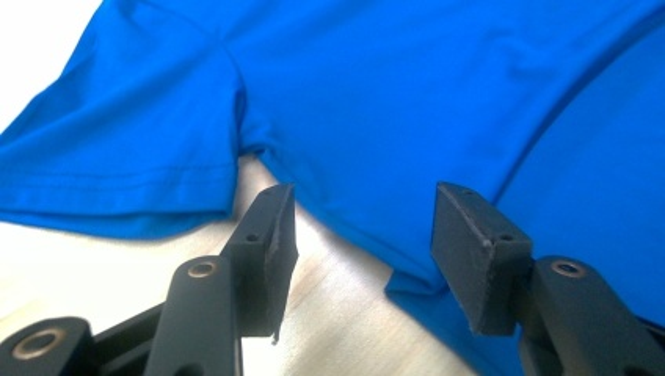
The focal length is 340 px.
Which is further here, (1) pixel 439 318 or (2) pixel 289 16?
(2) pixel 289 16

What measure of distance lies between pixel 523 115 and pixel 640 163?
1.57 inches

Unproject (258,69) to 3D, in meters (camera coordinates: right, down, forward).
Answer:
(-0.034, -0.054, 0.155)

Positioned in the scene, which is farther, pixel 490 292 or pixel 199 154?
pixel 199 154

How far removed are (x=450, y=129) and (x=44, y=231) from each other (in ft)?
0.538

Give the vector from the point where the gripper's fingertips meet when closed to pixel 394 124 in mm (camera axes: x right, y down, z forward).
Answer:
(14, -32, 18)

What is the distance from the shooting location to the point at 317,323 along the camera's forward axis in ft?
0.382

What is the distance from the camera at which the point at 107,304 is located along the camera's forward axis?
12.2 centimetres

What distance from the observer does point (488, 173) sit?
0.115 meters

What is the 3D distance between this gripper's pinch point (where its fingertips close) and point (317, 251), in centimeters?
2.6

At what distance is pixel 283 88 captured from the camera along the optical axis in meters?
0.147

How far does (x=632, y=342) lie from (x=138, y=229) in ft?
0.409

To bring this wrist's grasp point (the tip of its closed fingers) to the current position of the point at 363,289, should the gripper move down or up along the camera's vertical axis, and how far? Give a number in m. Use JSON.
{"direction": "down", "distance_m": 0.028}

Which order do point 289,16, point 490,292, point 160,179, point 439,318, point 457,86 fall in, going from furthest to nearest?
1. point 289,16
2. point 457,86
3. point 160,179
4. point 439,318
5. point 490,292

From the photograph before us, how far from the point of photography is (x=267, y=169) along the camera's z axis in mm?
130

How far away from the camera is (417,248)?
0.333 ft

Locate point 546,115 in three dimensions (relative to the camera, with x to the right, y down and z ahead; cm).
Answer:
(8.0, -2.8, 12.7)

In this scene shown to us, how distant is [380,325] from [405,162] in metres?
0.057

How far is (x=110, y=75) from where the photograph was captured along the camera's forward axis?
0.528 feet

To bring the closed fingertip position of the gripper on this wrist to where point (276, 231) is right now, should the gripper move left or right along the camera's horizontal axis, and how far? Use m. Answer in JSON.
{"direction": "left", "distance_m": 0.022}

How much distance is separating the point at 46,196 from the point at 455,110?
154 mm

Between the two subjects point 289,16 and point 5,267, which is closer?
point 5,267

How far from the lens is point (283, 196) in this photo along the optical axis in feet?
0.293

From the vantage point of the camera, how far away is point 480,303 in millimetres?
69

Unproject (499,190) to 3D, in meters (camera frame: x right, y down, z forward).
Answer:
(0.055, 0.001, 0.111)

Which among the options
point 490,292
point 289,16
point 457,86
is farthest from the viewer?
point 289,16

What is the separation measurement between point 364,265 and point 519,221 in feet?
0.174
